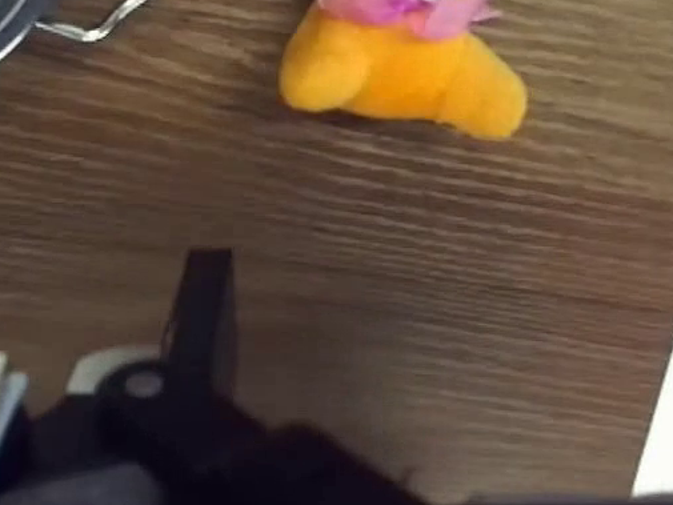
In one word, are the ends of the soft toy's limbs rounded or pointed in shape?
Rounded
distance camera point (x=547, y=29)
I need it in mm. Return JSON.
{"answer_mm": 243}
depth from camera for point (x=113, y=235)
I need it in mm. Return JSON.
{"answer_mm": 246}
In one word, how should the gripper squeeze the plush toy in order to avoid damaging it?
Gently
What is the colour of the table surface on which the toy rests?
The table surface is brown.
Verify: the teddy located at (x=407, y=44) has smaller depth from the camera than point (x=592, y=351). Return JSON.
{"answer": true}
